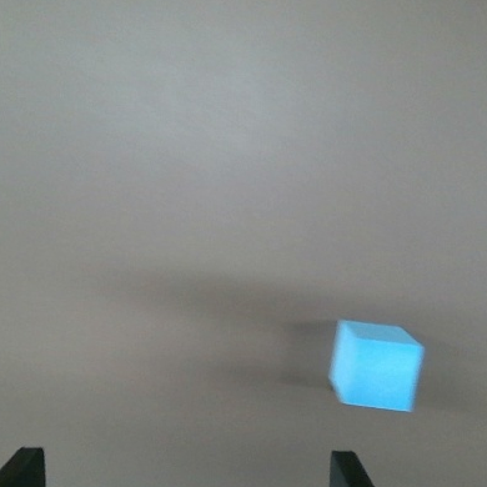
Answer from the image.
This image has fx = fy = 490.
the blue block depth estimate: 0.403 m
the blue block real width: 0.081 m
